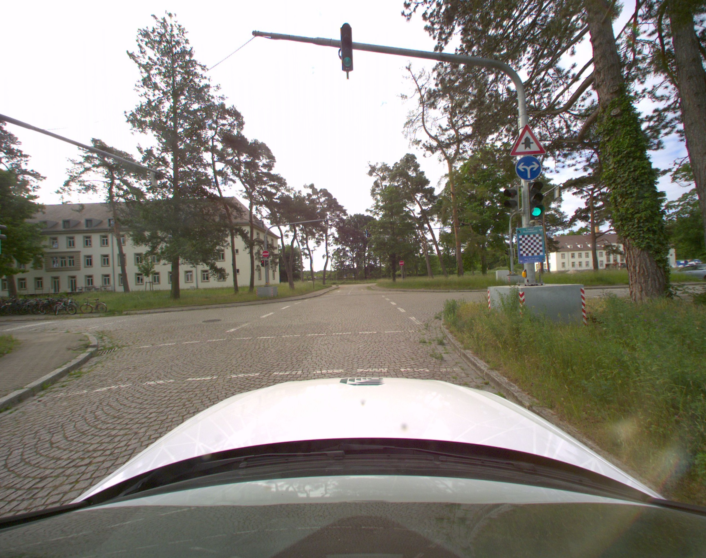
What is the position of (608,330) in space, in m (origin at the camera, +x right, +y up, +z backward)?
(4.08, -0.85, -4.31)

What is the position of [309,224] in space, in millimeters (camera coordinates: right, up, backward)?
(-5041, 5381, -27428)

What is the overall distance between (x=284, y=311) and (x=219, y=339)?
5.94 metres

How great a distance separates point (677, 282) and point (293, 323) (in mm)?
10682

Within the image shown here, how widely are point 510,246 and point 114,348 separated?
3108 inches

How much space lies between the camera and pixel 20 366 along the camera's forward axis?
5.58 metres

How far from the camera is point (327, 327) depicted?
8.23m

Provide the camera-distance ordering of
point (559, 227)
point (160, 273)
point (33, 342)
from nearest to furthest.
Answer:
point (33, 342), point (160, 273), point (559, 227)

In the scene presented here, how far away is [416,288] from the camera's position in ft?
95.9

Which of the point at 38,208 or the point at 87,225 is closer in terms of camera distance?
the point at 38,208

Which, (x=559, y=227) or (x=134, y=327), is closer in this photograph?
(x=134, y=327)

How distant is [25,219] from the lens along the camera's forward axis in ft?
69.8

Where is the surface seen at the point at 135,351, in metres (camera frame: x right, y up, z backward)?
(-5.80, -1.91, -6.90)

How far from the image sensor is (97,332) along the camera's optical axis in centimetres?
1027

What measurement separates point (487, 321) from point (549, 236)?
75.0m

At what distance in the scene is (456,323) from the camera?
20.0ft

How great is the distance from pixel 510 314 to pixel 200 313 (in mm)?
14695

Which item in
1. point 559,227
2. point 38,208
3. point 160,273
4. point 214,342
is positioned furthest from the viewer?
point 559,227

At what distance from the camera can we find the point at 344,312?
11.8 metres

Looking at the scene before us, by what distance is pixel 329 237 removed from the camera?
5443cm

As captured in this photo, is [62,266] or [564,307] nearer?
[564,307]

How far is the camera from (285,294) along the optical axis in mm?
26936

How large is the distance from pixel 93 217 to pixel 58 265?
10.1 m
